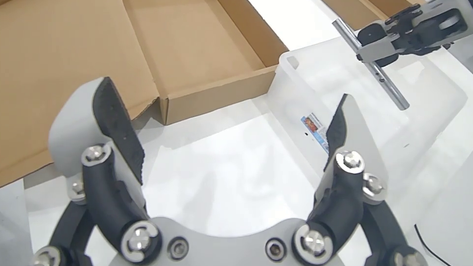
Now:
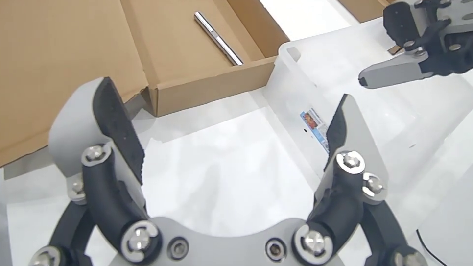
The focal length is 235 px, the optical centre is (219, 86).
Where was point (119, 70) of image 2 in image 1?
[129, 81]
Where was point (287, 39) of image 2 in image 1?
[286, 49]
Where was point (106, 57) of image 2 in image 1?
[118, 70]
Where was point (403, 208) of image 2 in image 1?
[401, 205]
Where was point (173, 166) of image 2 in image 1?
[183, 171]
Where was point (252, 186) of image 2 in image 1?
[258, 189]
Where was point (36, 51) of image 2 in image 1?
[50, 66]
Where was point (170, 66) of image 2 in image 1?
[176, 76]
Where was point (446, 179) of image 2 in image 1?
[440, 177]
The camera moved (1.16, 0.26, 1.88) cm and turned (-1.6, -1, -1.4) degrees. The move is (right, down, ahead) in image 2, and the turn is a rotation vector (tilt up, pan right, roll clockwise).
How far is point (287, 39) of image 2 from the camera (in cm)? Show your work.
Same point in image 1: (286, 49)
Lens distortion: small
Without the rotation = (286, 49) rotated by (1.6, 1, 1.4) degrees = (292, 44)
Disparity in x = 292 - 287 = 5 px, too small to triangulate
Depth ≈ 35.3 cm
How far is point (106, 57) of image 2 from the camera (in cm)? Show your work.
Same point in image 1: (118, 70)
Lens distortion: small
Without the rotation = (118, 70) rotated by (1.6, 1, 1.4) degrees = (123, 61)
Disparity in x = 123 - 106 = 17 px
Pixels from centre = 123 - 219 = -96 px
Depth = (focal length * move right - pixels from centre * move ahead) / disparity = (235 * 1.16 - (-96) * 1.88) / 17 = (272.6 - (-180.48)) / 17 = 453.08 / 17 = 26.7 cm
